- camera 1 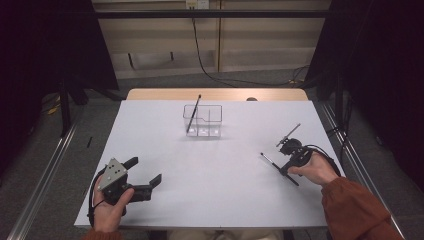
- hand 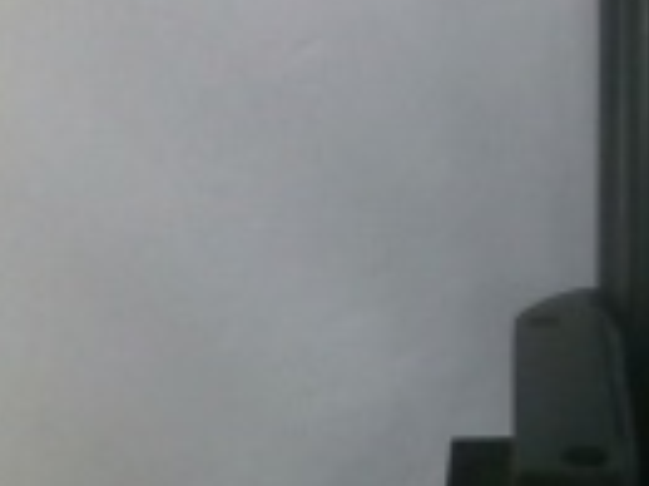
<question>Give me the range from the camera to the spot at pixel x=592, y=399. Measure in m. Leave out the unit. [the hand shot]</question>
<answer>0.076</answer>
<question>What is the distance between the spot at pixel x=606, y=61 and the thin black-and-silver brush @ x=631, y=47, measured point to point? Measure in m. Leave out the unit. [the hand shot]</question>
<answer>0.004</answer>
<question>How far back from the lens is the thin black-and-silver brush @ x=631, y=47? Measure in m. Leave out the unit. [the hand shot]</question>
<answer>0.087</answer>
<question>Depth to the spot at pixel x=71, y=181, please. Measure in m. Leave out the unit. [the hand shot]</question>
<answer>0.126</answer>
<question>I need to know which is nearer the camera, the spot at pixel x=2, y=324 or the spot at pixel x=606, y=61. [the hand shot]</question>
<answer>spot at pixel x=606, y=61</answer>
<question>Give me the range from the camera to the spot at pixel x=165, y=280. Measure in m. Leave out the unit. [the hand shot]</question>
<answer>0.123</answer>
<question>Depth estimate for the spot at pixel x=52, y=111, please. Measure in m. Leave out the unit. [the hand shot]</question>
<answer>0.126</answer>
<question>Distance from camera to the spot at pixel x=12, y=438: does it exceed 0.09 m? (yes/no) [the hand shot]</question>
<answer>Yes.</answer>
